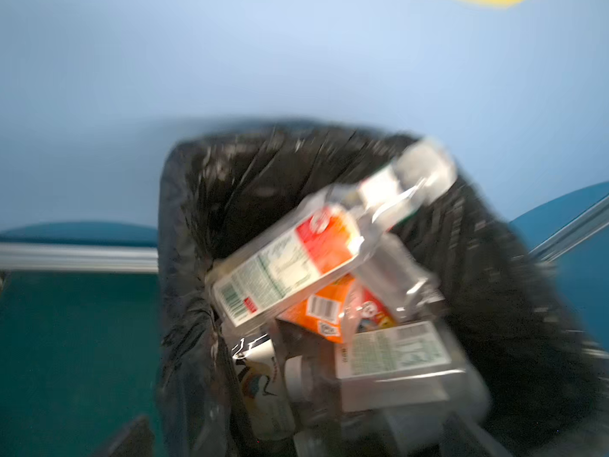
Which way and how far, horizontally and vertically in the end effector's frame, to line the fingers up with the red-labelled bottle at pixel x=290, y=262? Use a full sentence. The alignment correction needed for the red-labelled bottle at pixel x=290, y=262 in the gripper's own frame is 1 millimeter to the left and 35 millimeters down.
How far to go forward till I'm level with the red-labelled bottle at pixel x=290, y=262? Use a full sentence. The fingertips would draw level with the red-labelled bottle at pixel x=290, y=262 after a forward move of 175 millimeters.
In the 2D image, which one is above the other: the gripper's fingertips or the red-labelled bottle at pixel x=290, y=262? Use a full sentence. In the 2D image, the red-labelled bottle at pixel x=290, y=262 is above the gripper's fingertips.
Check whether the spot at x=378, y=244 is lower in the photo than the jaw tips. No.
